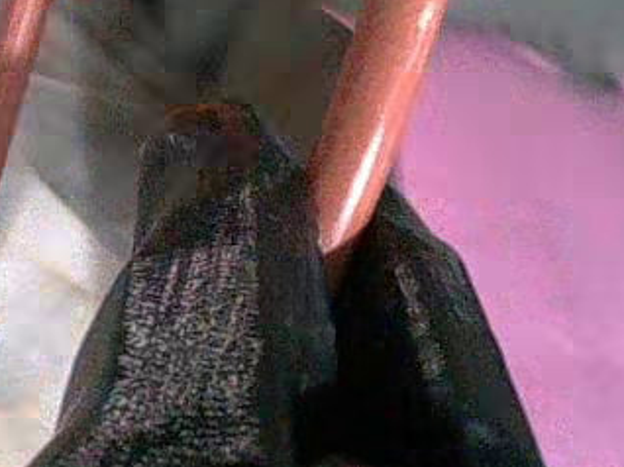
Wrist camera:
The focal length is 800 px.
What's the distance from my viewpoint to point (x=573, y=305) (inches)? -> Point (x=573, y=305) sits about 22.5 in away.
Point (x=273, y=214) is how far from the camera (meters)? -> The camera is 0.065 m from point (x=273, y=214).
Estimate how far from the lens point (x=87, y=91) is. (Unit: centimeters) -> Estimated at 101.9 cm.
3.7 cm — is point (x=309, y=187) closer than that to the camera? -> no
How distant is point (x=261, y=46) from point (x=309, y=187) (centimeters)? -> Roughly 78.7 cm in a straight line.
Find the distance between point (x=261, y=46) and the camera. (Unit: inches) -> That's 32.8 in.
